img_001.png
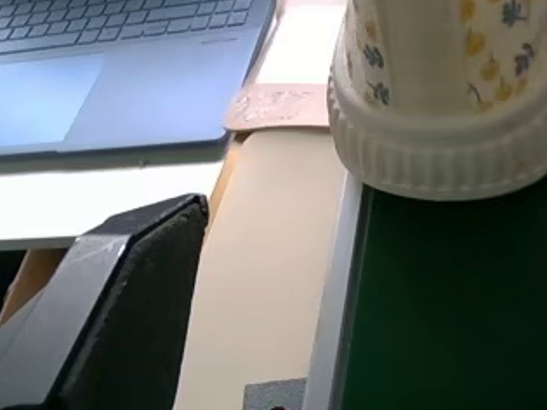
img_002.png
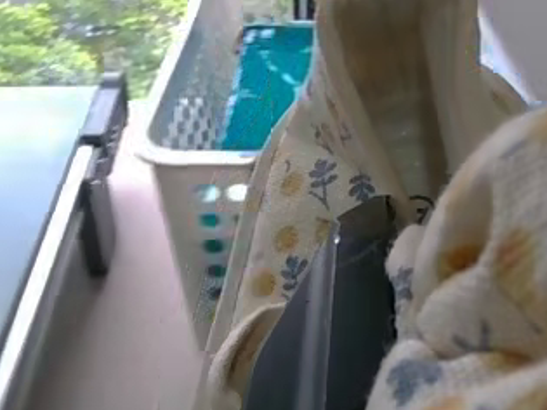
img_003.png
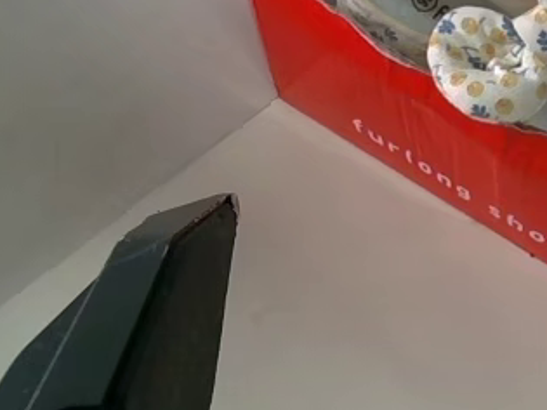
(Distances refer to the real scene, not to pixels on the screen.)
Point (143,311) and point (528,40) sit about 134 millimetres from each other.
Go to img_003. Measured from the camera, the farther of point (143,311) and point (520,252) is point (520,252).
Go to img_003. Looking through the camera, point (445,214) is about 259 millimetres away.
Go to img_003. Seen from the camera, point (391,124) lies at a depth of 248 millimetres.
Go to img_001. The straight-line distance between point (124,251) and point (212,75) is 368 millimetres.
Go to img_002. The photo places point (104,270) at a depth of 446 millimetres.
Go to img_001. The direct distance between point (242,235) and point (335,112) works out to 100 millimetres.
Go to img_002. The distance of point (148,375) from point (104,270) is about 99 millimetres.
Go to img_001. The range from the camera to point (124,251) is 81 millimetres.
